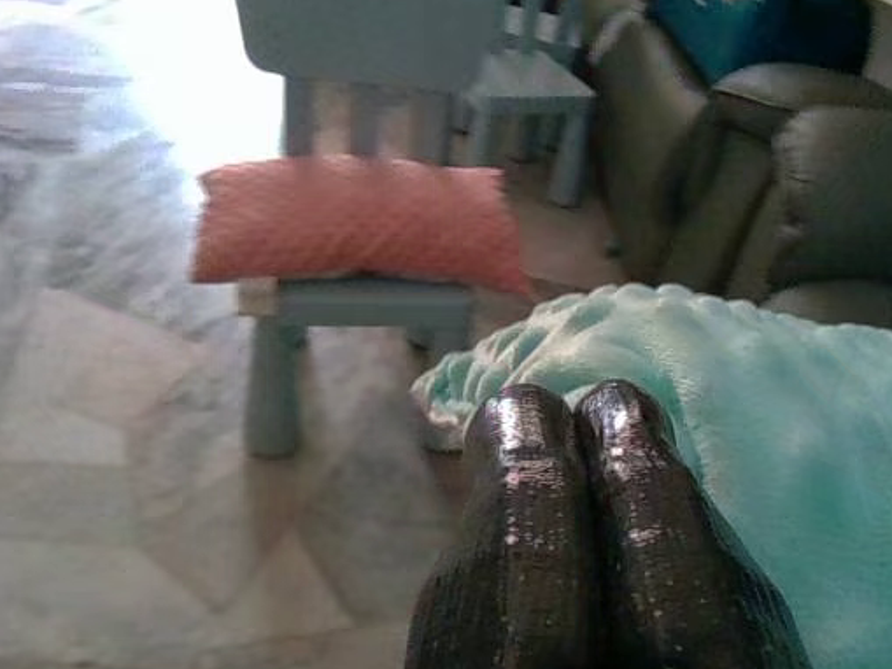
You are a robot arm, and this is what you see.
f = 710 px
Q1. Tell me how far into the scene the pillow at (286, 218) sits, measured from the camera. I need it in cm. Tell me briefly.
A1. The estimated depth of the pillow at (286, 218) from the camera is 94.8 centimetres.

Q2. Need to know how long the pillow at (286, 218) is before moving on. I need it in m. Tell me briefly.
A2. Lengthwise, the pillow at (286, 218) comes in at around 0.428 metres.

